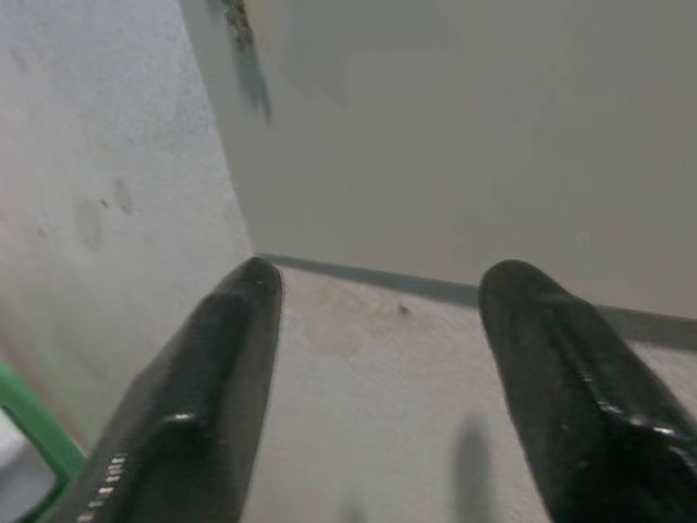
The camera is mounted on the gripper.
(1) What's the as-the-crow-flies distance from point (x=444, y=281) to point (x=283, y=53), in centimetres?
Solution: 9.7 cm
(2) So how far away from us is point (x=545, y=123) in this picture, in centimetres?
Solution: 10.9 cm
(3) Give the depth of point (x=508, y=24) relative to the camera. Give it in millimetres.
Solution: 105 mm
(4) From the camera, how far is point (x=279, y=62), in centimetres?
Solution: 15.6 cm
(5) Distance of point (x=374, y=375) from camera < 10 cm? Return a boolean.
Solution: false
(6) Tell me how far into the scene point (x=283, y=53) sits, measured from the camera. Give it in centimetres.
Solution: 15.3 cm
